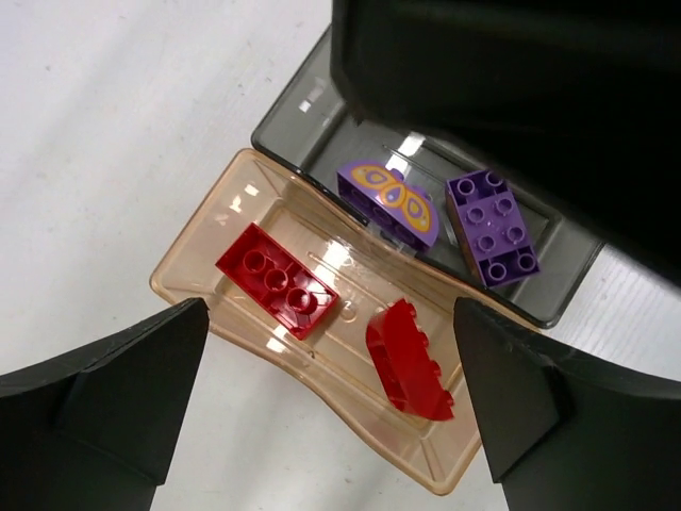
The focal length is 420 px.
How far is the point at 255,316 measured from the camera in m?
0.248

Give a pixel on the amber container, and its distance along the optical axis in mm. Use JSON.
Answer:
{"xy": [186, 279], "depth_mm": 206}

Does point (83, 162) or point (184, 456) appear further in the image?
point (83, 162)

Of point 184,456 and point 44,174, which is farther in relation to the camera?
point 44,174

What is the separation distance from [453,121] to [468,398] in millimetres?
202

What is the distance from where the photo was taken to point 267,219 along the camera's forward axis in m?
0.252

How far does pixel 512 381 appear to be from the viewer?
3.92 inches

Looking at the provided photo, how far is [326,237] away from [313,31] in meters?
0.139

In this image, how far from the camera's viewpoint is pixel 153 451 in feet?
0.362

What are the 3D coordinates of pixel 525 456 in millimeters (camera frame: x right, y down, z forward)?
(41, 44, 93)

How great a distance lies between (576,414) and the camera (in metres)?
0.072

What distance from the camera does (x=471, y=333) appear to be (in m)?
0.130

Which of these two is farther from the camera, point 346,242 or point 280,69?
point 280,69

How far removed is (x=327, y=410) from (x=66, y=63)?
28.9cm

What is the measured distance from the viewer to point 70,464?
7.8 centimetres

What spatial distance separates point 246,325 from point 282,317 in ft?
0.099

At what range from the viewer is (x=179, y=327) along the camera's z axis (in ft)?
0.419

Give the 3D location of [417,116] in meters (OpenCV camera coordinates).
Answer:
(0.012, -0.023, 0.066)
